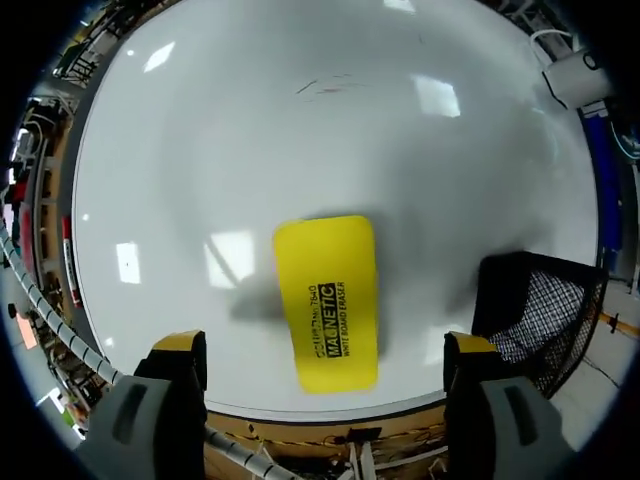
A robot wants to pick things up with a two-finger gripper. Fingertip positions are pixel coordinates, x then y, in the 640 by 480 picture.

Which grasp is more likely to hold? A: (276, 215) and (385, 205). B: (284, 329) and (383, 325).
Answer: B

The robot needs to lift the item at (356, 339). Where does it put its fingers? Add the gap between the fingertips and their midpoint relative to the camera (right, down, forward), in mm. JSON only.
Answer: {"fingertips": [[273, 311], [388, 300]], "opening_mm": 73, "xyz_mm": [4, 38, 126]}

